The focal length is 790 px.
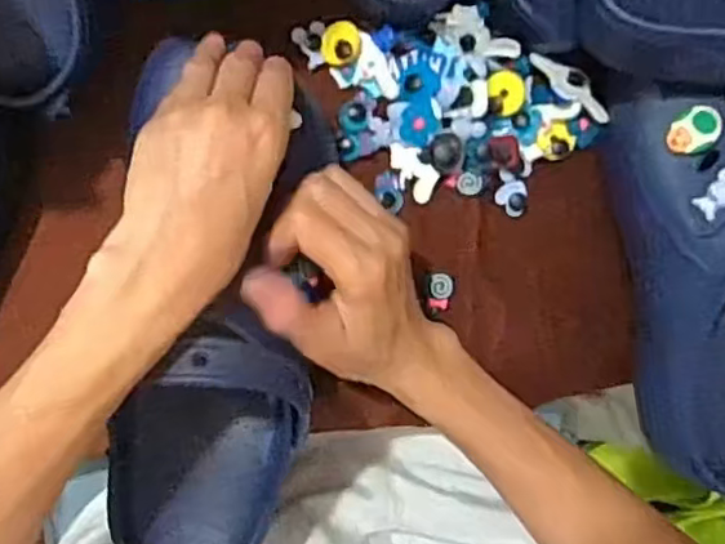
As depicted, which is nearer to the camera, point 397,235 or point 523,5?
point 397,235

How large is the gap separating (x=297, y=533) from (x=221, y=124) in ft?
0.96

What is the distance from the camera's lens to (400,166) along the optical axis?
0.49m

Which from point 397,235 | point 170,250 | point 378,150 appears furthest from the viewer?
point 378,150

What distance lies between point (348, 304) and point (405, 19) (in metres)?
0.19

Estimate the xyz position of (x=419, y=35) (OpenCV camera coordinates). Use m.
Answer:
(0.033, -0.140, 0.493)

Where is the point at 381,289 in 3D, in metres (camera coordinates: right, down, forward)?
(0.009, 0.009, 0.391)

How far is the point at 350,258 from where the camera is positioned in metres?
0.38

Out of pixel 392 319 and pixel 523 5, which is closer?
pixel 392 319

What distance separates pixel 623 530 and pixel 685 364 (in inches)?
4.07

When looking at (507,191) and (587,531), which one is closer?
(587,531)

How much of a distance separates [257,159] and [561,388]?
0.859ft

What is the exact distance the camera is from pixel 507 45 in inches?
18.72

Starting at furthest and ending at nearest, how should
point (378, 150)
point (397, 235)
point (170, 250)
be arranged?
point (378, 150)
point (397, 235)
point (170, 250)

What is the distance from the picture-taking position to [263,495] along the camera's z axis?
0.44 meters

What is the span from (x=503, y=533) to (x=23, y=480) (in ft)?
1.16

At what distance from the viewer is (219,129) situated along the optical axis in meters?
0.35

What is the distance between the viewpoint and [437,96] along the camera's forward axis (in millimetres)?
492

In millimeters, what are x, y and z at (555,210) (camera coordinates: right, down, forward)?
(118, -36, 508)

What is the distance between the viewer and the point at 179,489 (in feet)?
1.44

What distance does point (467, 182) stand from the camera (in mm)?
496

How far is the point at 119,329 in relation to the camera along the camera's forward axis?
33.0 cm

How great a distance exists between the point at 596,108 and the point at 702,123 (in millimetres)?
65
